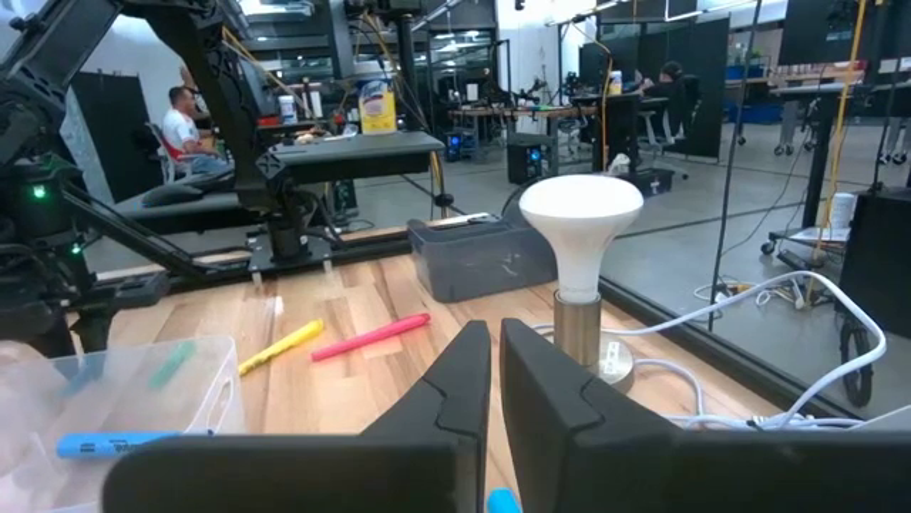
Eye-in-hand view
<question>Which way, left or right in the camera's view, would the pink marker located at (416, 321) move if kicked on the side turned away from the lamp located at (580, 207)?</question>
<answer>right</answer>
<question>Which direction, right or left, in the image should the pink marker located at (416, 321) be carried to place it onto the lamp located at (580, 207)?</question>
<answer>right</answer>
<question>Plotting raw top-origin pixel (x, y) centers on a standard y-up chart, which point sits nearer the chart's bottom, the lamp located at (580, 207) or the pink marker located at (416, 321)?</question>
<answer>the lamp</answer>
